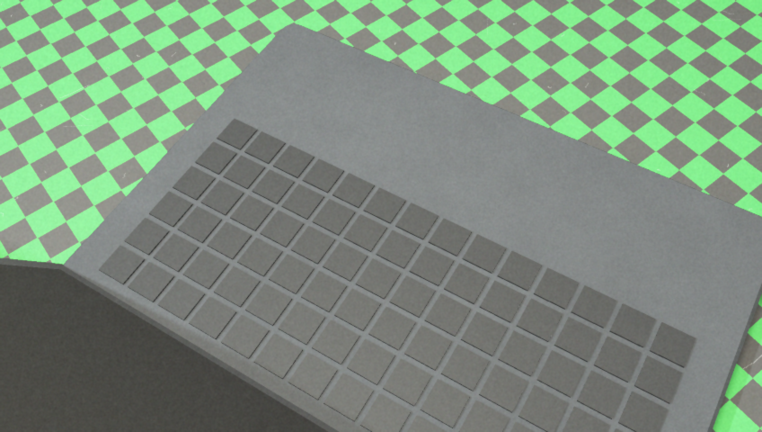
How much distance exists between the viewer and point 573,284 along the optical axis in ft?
1.163

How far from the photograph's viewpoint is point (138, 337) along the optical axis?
0.315 meters

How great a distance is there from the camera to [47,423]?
0.205m

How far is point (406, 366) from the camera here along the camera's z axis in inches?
13.17

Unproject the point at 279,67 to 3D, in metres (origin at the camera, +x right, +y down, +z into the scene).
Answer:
(-0.060, -0.087, 0.438)

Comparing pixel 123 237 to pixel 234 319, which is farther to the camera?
pixel 123 237

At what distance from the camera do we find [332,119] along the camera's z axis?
0.415 metres

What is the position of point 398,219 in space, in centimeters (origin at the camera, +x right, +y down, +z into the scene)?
(0.9, 0.2, 37.8)

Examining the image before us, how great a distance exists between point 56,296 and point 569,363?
0.738ft

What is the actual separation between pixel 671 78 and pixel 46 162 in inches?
14.38

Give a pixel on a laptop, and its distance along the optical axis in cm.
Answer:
(382, 274), 36.0 cm

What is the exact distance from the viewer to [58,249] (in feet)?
1.275

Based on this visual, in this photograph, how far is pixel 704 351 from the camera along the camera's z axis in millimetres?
335

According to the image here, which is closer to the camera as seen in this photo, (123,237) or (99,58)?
(123,237)

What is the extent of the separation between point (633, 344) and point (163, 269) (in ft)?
0.742

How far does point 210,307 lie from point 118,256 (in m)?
0.057

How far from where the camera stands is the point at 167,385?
0.904 ft

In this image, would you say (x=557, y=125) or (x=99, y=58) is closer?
(x=557, y=125)
